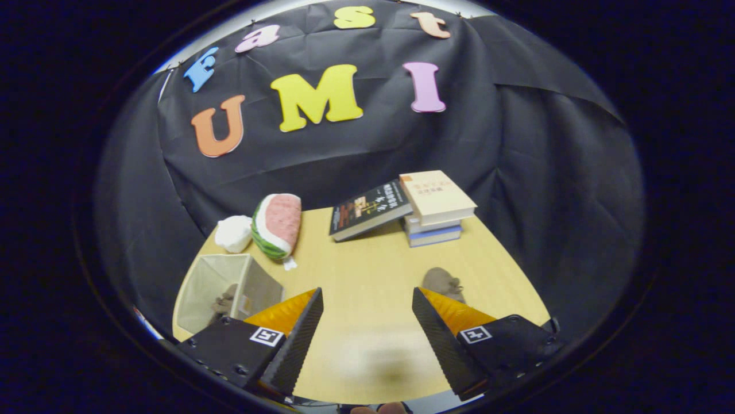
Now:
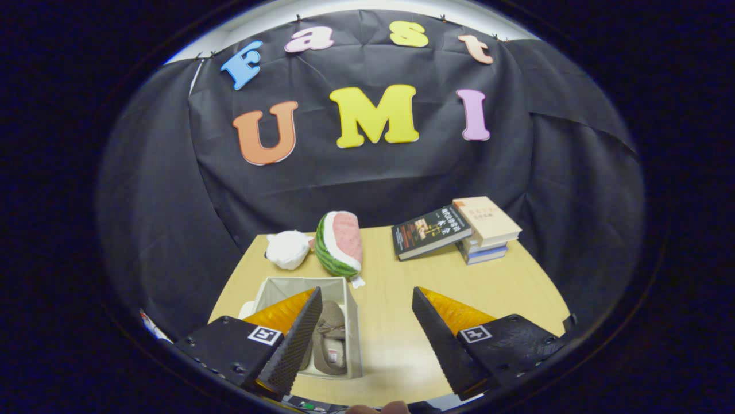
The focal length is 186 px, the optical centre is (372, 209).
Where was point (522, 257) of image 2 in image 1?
[482, 240]
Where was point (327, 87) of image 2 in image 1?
[268, 77]
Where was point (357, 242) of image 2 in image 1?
[289, 222]
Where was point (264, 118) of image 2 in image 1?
[216, 113]
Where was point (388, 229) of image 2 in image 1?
[331, 209]
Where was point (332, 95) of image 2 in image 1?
[273, 84]
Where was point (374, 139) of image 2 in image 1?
[316, 120]
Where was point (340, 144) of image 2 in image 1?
[283, 128]
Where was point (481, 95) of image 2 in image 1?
[433, 67]
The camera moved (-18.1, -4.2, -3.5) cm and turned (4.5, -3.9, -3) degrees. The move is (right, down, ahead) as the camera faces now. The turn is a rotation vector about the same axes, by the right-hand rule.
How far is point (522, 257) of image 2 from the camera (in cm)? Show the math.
Same point in image 1: (482, 240)
Lens distortion: too large to triangulate
Depth by eye ≈ 50.7 cm
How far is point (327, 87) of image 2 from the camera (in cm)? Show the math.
Same point in image 1: (268, 77)
Lens distortion: too large to triangulate
Depth by eye ≈ 61.2 cm
